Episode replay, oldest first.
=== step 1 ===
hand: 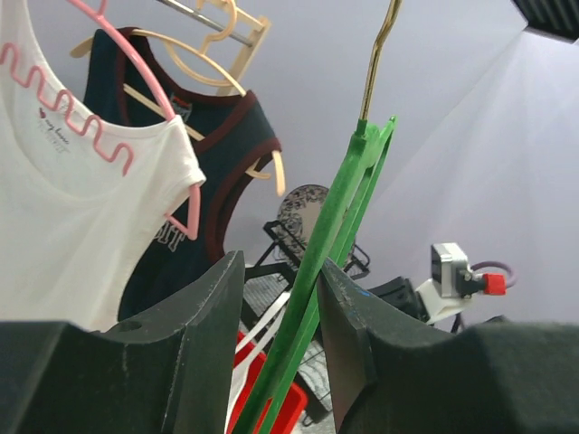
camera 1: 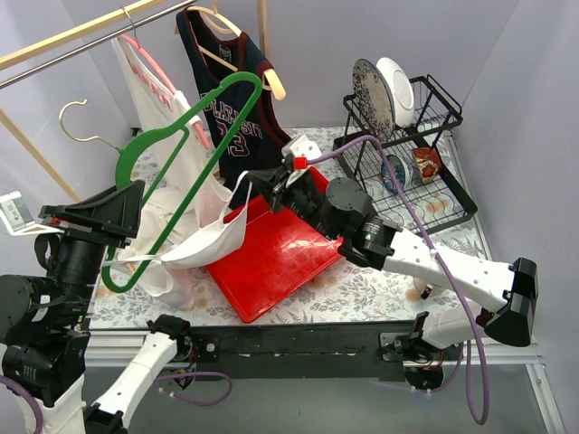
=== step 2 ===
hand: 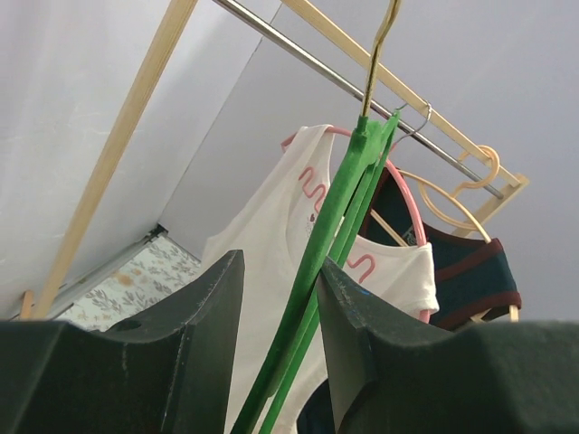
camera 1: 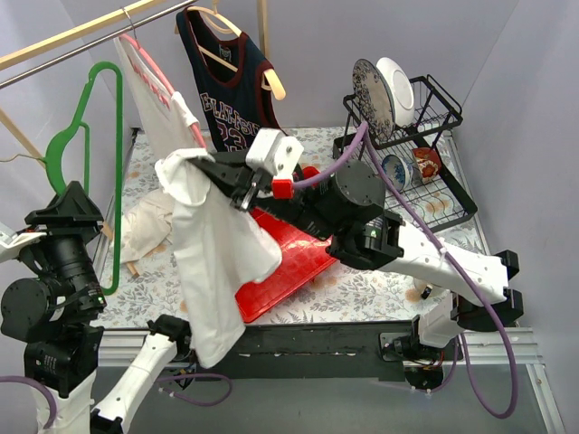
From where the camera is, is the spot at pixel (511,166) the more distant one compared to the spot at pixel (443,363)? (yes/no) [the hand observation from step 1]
Yes.
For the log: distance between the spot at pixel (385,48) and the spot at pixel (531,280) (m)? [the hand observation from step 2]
0.588
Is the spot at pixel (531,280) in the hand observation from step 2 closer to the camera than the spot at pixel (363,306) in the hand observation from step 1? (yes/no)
No.
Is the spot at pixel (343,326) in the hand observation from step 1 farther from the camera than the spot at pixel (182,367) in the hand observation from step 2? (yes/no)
Yes.
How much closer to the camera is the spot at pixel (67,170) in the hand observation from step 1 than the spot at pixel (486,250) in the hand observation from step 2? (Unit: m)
0.078
